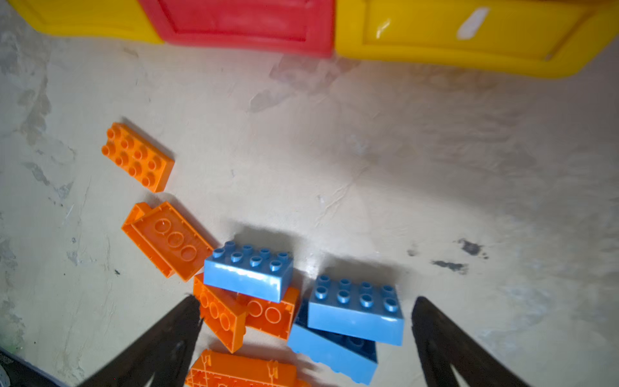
<question>To tap the loose blue bricks at <249, 271> on the edge farthest from the gripper, which edge should the gripper aim for, right or left as seen by the camera? Answer in JSON.</question>
<answer>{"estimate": "left"}</answer>
<question>Which way should the gripper move sideways to back away from the loose blue bricks at <249, 271>, left or right, from the camera's view? Answer in JSON.</question>
<answer>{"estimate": "right"}</answer>
